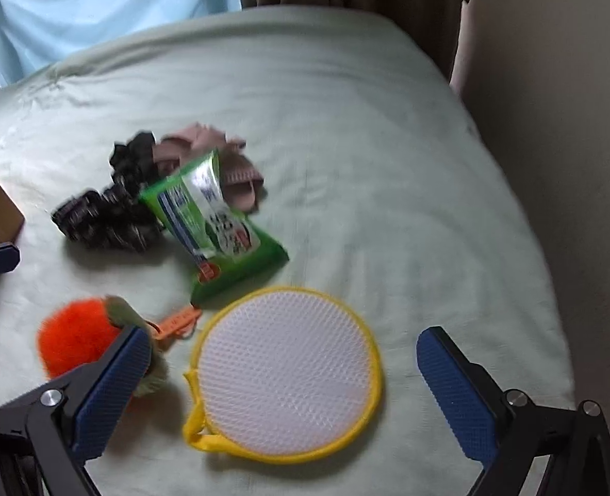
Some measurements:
Q: How far does the camera sit from the spot at pixel (x=136, y=152)?
A: 26.7 cm.
Q: What's the camera depth reading for the spot at pixel (x=83, y=314)?
A: 14.0 cm.
Q: Quick one: depth of the spot at pixel (x=430, y=350)?
A: 10.1 cm.
Q: what depth is the spot at pixel (x=37, y=204) at
A: 26.3 cm.
